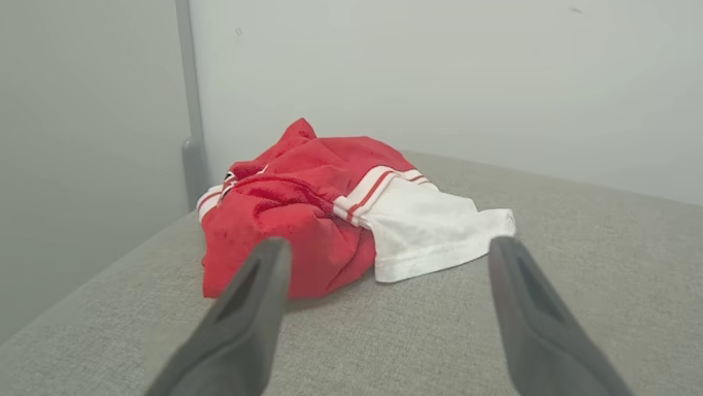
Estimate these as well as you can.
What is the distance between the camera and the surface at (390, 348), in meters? Seen from the camera, the surface at (390, 348) lies at a depth of 0.289 m.
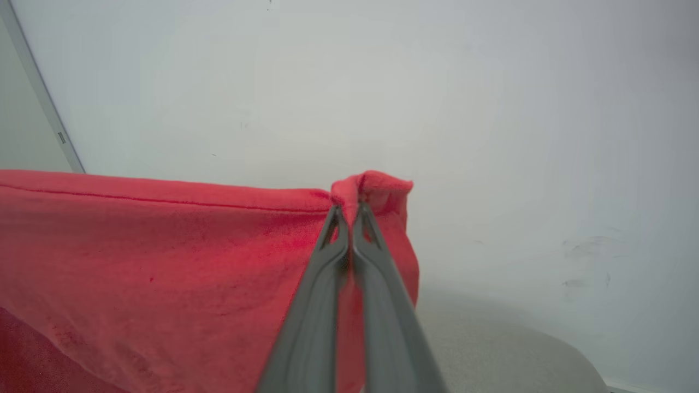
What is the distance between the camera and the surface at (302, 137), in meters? Seen from the camera, the surface at (302, 137) lies at a depth of 0.567 m.
